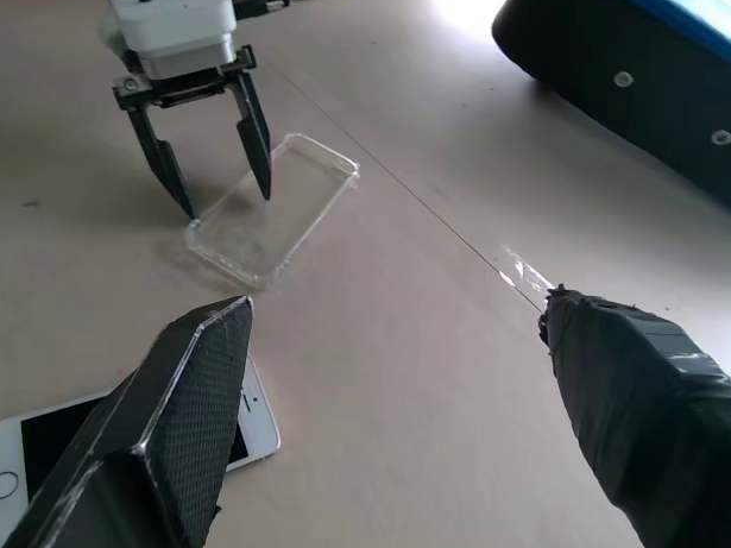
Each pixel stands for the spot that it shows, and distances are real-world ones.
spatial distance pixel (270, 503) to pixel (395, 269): 15.4 centimeters
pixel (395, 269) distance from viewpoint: 30.2 centimeters
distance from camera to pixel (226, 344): 8.6 centimeters
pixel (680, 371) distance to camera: 6.5 centimeters
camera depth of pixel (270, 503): 21.0 centimeters
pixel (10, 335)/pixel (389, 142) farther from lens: Pixel (389, 142)
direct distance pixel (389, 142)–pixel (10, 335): 28.3 centimeters
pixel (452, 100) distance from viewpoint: 43.6 centimeters
